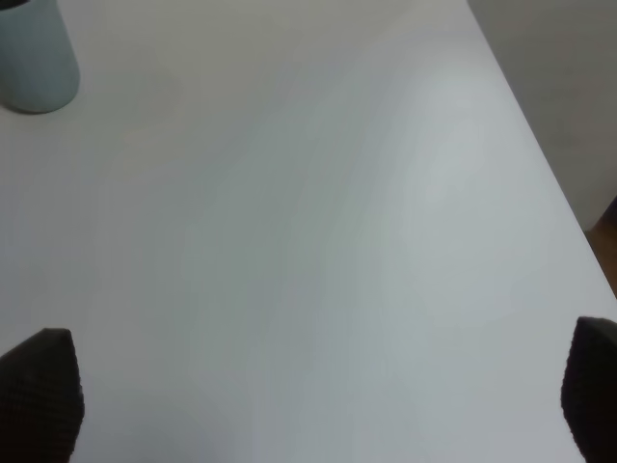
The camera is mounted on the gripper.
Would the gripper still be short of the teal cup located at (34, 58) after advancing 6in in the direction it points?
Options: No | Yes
Yes
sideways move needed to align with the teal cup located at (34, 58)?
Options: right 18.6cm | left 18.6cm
left 18.6cm
